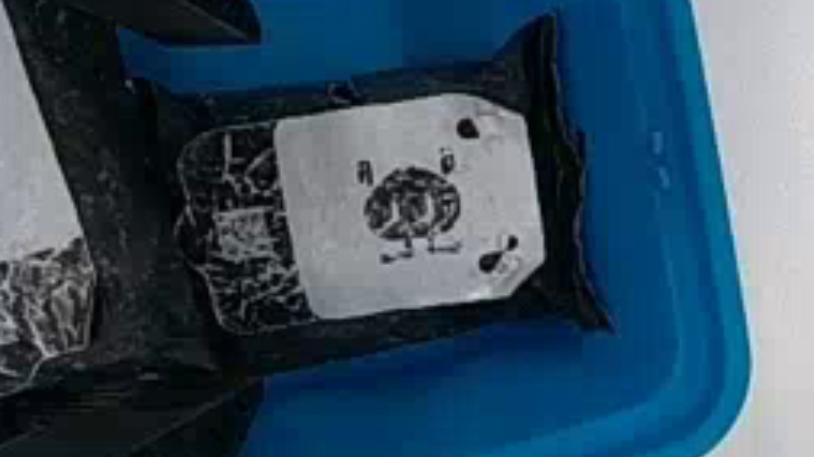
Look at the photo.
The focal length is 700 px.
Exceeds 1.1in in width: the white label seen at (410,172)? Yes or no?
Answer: yes
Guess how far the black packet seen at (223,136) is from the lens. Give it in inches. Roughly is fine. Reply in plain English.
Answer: In this image, the depth of the black packet seen at (223,136) is roughly 7in.
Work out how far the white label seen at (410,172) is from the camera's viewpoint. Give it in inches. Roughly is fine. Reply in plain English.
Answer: The white label seen at (410,172) appears at a camera distance of 7in.
